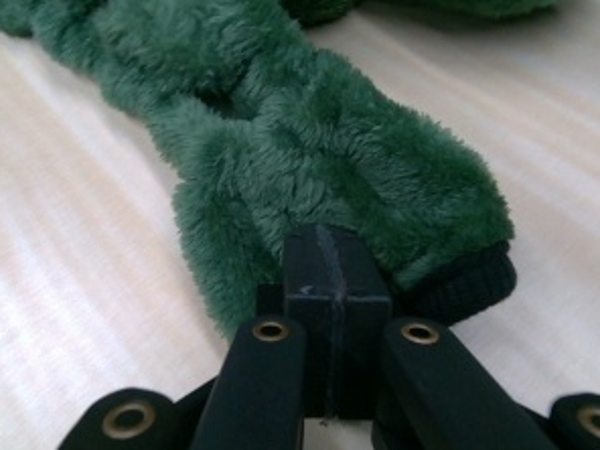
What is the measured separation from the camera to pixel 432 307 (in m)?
0.085

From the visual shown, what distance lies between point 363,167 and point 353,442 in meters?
0.054

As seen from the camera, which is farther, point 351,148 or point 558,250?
point 558,250

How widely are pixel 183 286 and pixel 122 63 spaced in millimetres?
63

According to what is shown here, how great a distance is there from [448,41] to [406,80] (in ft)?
0.073

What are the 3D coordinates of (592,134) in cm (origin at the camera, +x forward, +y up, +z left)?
(13.2, 2.6, -8.5)

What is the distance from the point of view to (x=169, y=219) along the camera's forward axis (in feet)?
0.405

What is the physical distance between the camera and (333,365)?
0.076 meters

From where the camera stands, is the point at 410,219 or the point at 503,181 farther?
the point at 503,181

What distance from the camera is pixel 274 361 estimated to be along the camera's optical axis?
2.45 inches

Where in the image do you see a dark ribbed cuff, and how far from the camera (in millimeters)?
(473, 282), 83 millimeters

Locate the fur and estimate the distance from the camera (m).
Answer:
[303,126], 0.092 m

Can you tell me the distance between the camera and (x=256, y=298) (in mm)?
87

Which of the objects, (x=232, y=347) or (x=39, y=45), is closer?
(x=232, y=347)

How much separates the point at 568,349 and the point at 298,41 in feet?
0.318

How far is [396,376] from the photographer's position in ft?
0.213

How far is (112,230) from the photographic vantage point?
12.2 cm

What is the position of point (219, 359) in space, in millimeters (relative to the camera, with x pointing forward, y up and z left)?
(99, -31, 18)

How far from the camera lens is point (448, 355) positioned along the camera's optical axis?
65 mm
